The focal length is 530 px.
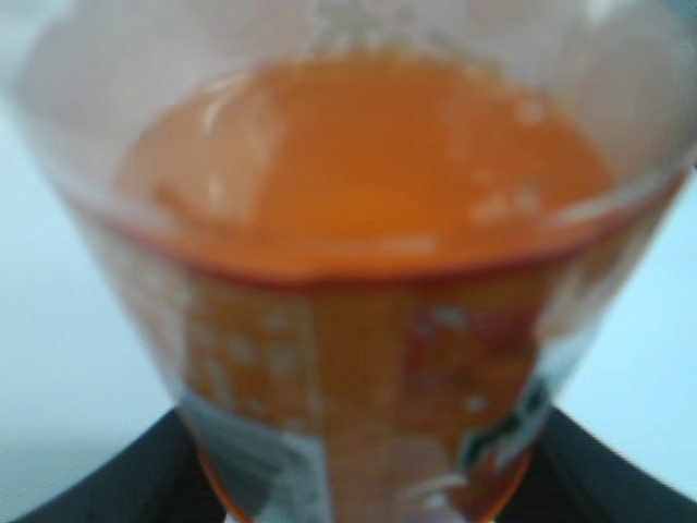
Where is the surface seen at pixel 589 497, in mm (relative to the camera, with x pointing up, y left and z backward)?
(-33, -31, -71)

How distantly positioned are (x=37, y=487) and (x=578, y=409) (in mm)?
180

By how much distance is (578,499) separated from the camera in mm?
71

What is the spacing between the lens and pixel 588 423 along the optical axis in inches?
7.25

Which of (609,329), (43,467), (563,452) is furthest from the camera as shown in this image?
(609,329)

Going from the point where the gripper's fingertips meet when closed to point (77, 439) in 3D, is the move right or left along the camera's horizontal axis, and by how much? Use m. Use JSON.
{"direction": "left", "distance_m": 0.092}

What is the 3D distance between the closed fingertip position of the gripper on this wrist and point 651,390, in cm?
12.8

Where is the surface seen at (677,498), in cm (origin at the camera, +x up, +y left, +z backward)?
(-3.3, -4.3, -7.0)

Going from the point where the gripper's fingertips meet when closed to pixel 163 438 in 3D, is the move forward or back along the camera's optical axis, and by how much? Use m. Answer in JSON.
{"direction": "back", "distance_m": 0.034}

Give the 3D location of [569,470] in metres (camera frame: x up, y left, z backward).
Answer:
(-0.032, -0.032, -0.077)

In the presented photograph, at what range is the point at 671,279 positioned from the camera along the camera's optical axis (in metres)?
0.23

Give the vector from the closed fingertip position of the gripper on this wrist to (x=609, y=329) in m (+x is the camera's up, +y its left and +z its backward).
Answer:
(-0.001, -0.098, -0.088)

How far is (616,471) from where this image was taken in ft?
0.25

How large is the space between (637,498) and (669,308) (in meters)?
0.17

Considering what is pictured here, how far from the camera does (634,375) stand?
0.20 meters

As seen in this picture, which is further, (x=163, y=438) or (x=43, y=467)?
(x=43, y=467)

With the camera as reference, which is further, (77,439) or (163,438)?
(77,439)

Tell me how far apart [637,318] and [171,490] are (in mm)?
194

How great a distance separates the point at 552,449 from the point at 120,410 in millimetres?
152

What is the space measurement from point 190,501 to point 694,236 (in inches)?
9.52

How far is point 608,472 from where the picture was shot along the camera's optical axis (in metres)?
0.08

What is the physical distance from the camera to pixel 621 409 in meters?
0.19

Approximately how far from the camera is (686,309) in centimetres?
21.4

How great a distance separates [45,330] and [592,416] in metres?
0.20

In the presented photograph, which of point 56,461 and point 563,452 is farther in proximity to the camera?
point 56,461

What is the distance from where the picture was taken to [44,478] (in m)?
0.17

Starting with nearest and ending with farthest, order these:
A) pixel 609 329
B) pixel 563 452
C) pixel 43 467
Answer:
pixel 563 452 < pixel 43 467 < pixel 609 329
